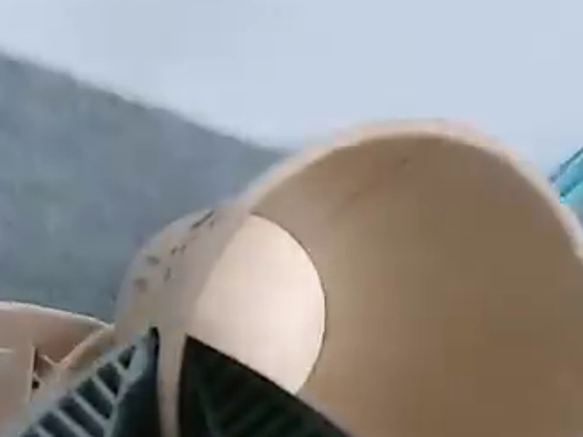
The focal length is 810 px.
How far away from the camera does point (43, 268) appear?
1.357ft

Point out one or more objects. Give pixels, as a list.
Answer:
- paper cup (444, 316)

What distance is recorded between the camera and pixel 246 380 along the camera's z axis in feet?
0.387

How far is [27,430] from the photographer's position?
101 millimetres

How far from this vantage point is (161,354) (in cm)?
12.6
